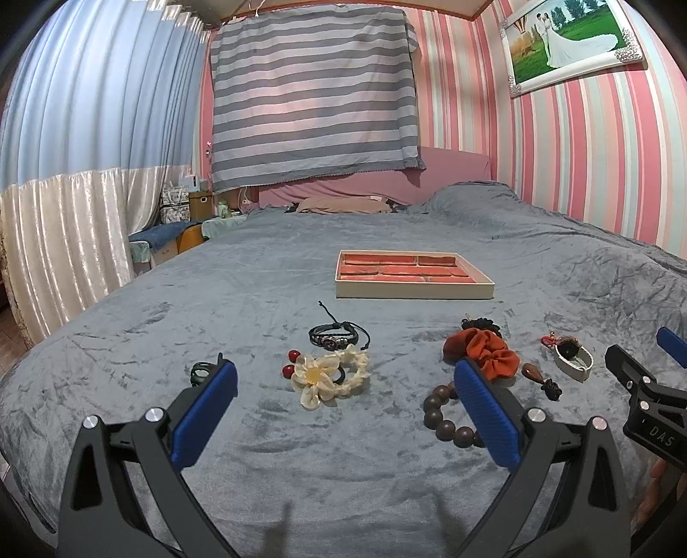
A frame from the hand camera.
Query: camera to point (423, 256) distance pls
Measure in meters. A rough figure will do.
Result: The depth is 0.71 meters.
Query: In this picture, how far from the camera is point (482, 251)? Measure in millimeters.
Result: I'd say 852 millimeters.
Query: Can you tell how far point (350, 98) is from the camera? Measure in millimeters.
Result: 1755 millimeters from the camera.
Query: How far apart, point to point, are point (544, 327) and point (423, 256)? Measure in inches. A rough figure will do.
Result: My estimate is 16 inches.
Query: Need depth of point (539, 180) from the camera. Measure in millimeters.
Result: Somewhere near 1336 millimeters.
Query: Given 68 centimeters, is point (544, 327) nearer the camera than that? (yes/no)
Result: yes
